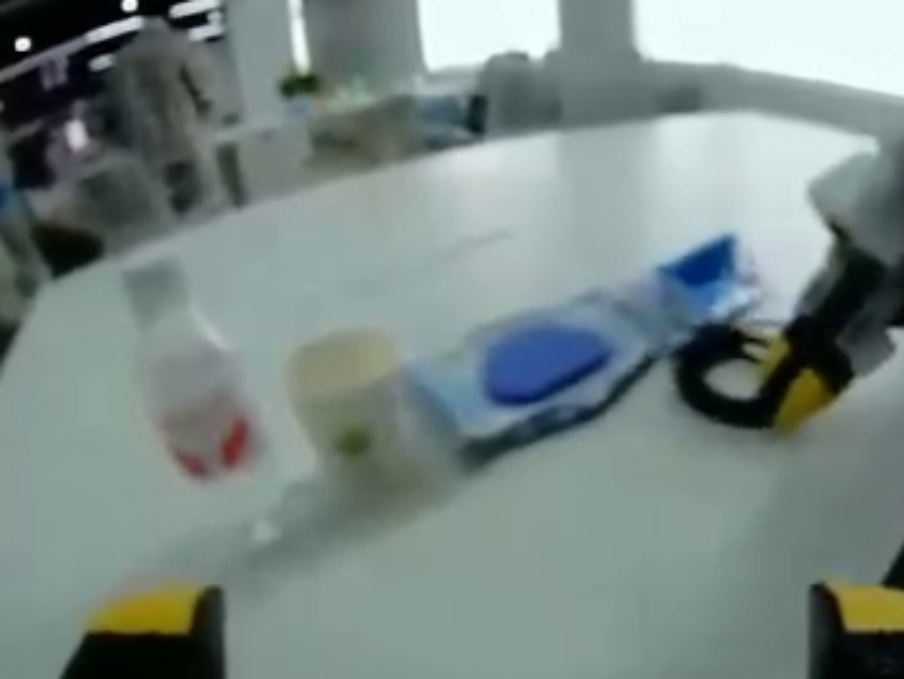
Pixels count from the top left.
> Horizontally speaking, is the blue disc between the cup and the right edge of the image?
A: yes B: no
A
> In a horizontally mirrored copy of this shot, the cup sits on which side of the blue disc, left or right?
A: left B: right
B
